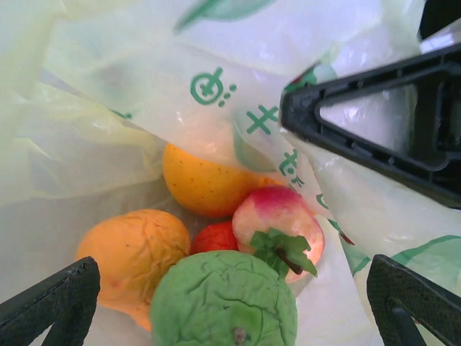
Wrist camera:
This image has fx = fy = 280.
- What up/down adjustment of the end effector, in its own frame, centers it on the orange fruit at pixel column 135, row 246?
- down: 3.2 cm
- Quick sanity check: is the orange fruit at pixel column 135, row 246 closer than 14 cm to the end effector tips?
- yep
